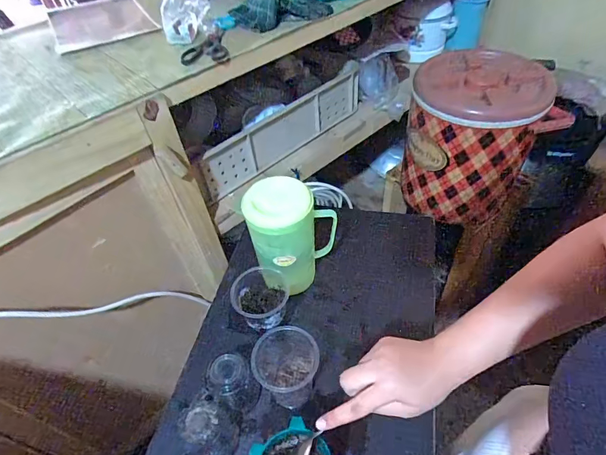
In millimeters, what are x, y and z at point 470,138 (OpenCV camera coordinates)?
(329, -175, 750)

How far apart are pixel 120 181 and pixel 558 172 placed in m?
0.927

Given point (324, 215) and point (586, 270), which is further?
point (324, 215)

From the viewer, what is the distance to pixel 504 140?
73.5 cm

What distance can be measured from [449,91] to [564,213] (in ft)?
1.367

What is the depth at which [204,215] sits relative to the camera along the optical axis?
0.849m

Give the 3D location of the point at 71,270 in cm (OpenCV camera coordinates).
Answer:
(-44.0, 8.1, 72.7)

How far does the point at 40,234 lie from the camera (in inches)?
26.15

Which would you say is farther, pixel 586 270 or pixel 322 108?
pixel 322 108

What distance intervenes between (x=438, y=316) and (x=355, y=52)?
0.775m

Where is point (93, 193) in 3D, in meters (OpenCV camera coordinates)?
(-0.377, -0.060, 0.685)

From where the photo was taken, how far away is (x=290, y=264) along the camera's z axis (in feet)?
2.043

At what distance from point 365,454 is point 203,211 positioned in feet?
1.842

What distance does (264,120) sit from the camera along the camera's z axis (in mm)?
920

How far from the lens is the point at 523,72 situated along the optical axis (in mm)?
792

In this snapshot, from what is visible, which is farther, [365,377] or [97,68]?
[97,68]

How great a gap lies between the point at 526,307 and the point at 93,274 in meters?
0.744

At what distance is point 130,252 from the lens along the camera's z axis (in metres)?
0.792

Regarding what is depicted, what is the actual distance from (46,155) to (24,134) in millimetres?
41

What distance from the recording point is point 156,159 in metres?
0.703

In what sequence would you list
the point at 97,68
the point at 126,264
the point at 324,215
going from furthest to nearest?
1. the point at 126,264
2. the point at 97,68
3. the point at 324,215

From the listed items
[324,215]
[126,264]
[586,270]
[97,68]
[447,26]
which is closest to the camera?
[586,270]

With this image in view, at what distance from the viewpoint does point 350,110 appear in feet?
3.587
